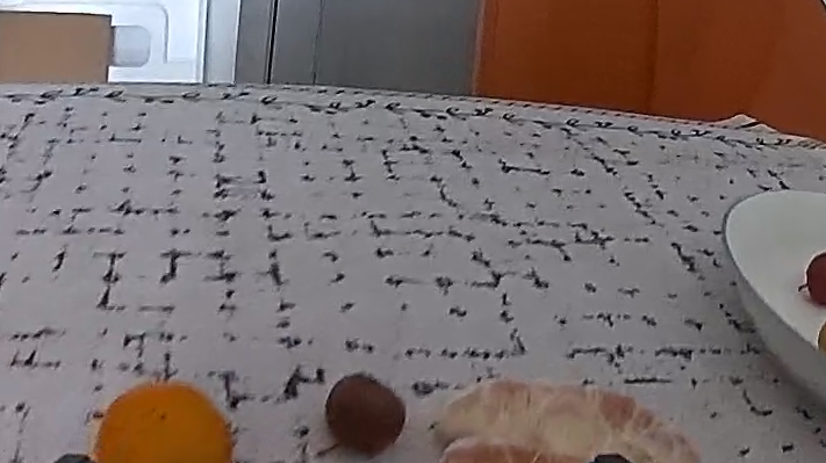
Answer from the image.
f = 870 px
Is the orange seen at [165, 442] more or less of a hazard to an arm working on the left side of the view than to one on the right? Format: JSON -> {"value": "more"}
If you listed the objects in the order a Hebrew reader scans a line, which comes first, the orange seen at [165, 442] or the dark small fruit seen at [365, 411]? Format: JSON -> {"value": "the dark small fruit"}
